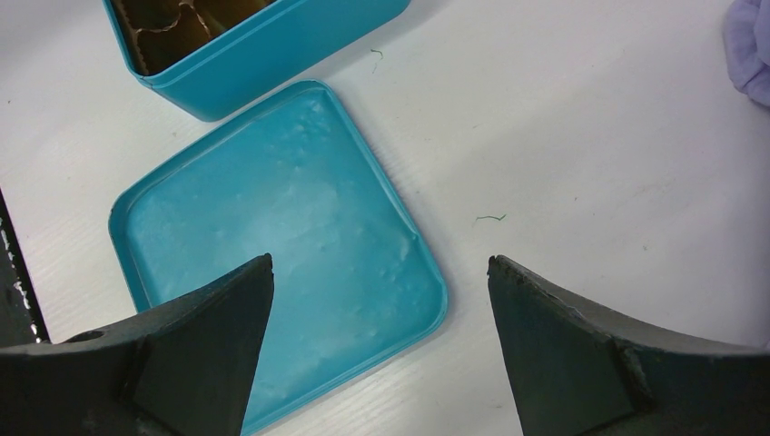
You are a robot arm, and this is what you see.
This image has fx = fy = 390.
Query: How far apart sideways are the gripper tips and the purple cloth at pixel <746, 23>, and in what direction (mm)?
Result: Estimate: 200 millimetres to the right.
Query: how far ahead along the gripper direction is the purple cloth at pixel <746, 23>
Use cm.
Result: Estimated 13.6 centimetres.
